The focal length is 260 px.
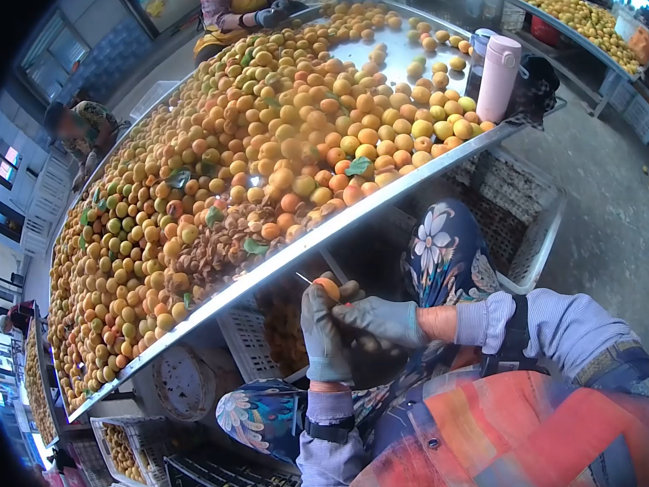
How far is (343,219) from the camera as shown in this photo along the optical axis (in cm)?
41.8

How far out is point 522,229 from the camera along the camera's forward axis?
719 millimetres

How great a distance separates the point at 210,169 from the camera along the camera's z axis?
1.906 ft

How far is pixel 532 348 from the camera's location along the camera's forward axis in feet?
0.70

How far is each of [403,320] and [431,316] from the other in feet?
0.12

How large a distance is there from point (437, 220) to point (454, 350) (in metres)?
0.21

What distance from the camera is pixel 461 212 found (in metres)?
0.37

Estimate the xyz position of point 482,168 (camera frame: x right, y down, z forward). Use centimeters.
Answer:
(48.9, -24.8, 69.3)

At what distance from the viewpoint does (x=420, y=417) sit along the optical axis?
0.732 feet

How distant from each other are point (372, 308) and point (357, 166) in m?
0.25

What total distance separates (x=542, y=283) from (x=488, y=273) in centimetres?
59.2

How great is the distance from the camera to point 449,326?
273mm

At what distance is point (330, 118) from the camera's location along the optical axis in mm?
525

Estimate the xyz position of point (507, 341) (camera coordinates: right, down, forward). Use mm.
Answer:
(210, 115, 233)

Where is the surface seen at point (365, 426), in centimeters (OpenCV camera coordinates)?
(5.9, 31.0, 36.2)

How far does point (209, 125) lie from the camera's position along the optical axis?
0.57 m
